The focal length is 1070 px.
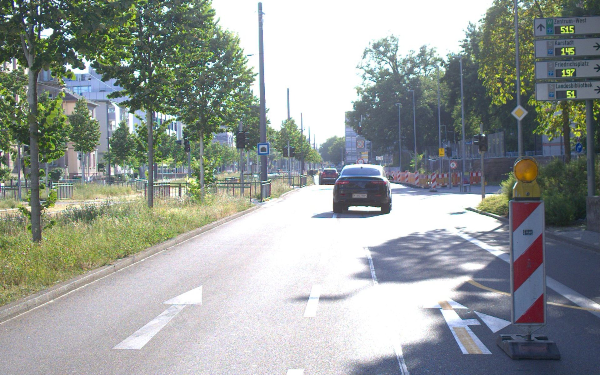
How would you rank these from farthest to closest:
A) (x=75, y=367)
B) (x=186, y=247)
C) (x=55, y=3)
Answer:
(x=186, y=247), (x=55, y=3), (x=75, y=367)

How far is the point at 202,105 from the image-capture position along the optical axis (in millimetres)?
36044

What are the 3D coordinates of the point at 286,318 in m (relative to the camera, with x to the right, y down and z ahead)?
(-0.12, 1.40, 11.17)

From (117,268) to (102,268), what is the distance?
234mm

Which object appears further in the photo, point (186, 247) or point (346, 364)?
point (186, 247)

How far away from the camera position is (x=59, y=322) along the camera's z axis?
35.5 feet

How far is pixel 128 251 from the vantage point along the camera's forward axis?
17.4 m

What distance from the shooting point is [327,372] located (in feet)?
26.8

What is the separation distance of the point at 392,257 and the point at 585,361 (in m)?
10.1

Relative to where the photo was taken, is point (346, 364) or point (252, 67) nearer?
point (346, 364)

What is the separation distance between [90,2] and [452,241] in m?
9.76

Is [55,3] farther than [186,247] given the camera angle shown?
No

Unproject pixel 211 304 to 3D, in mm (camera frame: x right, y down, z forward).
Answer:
(-995, 1372, 12255)

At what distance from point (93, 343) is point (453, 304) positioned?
464 centimetres

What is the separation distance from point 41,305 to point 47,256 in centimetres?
380

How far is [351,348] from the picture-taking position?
30.3 ft

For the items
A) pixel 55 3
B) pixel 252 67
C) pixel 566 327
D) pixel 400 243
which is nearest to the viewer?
pixel 566 327

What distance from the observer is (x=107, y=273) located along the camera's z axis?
48.4ft

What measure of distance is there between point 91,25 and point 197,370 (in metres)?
9.37

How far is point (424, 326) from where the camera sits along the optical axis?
1070 cm

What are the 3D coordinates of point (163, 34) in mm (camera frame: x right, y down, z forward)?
(-3254, -3584, 25965)

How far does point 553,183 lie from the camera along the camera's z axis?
31693 millimetres

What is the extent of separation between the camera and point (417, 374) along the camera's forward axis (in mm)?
8203
